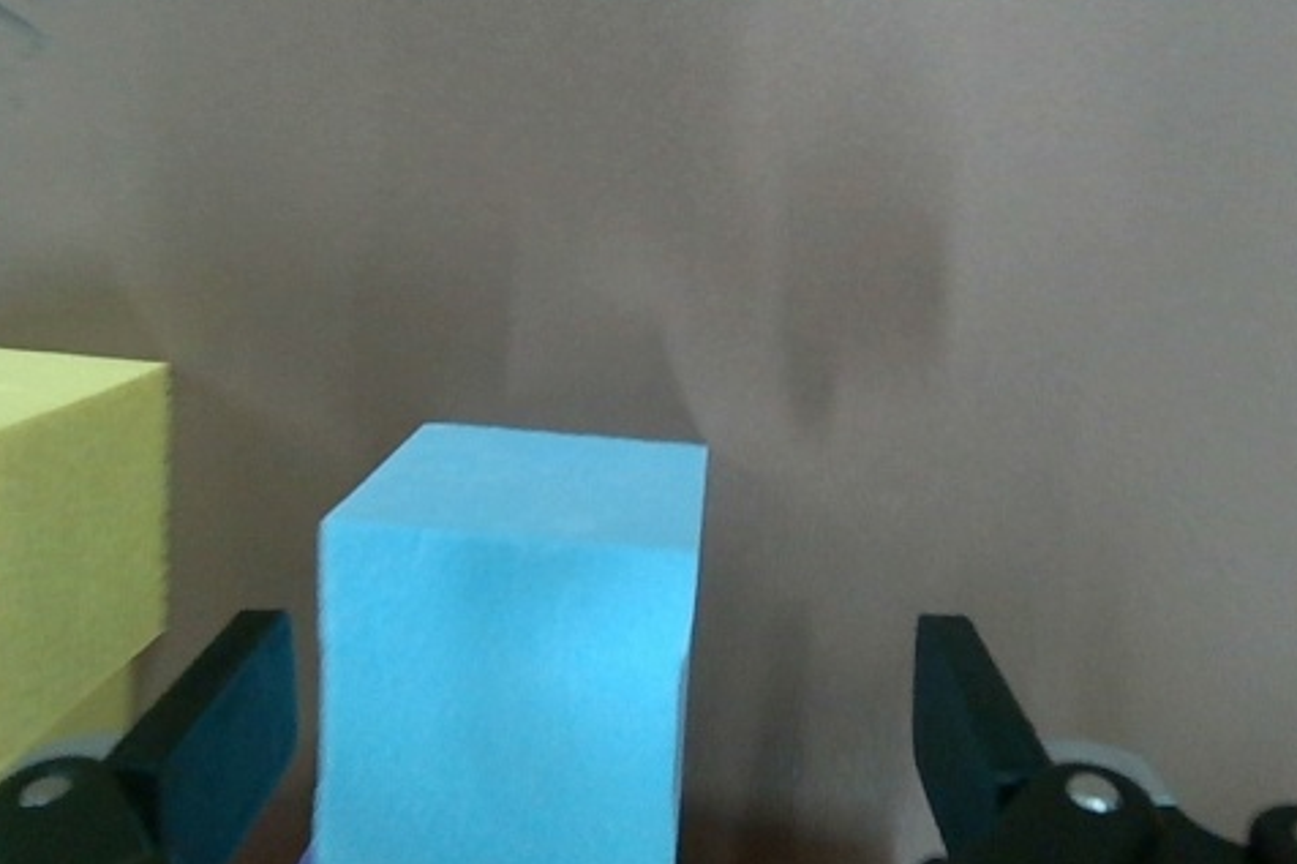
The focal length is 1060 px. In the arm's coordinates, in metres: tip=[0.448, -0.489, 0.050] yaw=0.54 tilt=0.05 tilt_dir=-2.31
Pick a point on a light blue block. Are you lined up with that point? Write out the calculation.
Light blue block: pixel (505, 658)
Spot straight below the gripper: (604, 675)
Error right in the image: about -0.014 m
Error up in the image: about 0.006 m
Image right, in the arm's axes = (cos(yaw), sin(yaw)) = (cos(0.54), sin(0.54)) = (0.858, 0.514)
Image up, in the arm's axes = (-sin(yaw), cos(yaw)) = (-0.514, 0.858)
Move = error right * image right + error up * image up = -0.014 * (0.858, 0.514) + 0.006 * (-0.514, 0.858) = (-0.015, -0.002) m
New position = tip + move = (0.448, -0.489) + (-0.015, -0.002) = (0.433, -0.491) m
Distance to move = sqrt((-0.015)^2 + (-0.002)^2) = 0.015 m
Lined up (within 0.02 m)? 0.015 < 0.02, so yes
